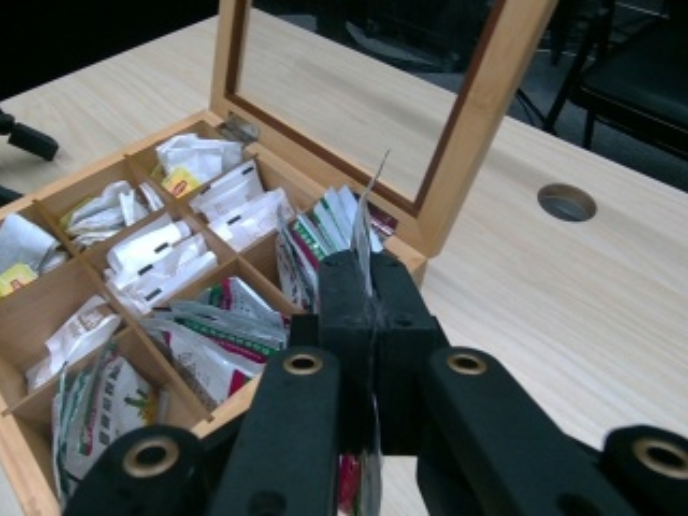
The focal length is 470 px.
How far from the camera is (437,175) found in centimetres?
26.1

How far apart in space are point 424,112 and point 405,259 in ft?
0.282

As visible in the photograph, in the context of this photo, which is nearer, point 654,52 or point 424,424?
point 424,424

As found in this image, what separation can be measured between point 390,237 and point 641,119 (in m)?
0.884

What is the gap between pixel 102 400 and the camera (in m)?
0.222

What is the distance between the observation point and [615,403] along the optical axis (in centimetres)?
30.2

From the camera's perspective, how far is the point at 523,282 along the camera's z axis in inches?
14.28

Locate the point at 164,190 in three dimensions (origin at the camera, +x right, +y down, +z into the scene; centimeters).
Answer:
(-12.3, -4.6, 31.2)

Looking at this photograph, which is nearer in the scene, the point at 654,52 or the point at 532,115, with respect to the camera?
the point at 654,52

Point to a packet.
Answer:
(364, 231)

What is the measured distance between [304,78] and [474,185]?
0.633 feet

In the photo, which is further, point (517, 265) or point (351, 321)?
point (517, 265)

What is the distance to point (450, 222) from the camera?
10.70 inches

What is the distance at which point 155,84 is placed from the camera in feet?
1.786

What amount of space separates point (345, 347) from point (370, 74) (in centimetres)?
25.1

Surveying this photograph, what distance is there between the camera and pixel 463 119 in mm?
243

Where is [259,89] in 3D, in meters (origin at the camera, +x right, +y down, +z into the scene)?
(-0.064, -0.127, 0.349)

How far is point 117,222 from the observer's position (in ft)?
1.046
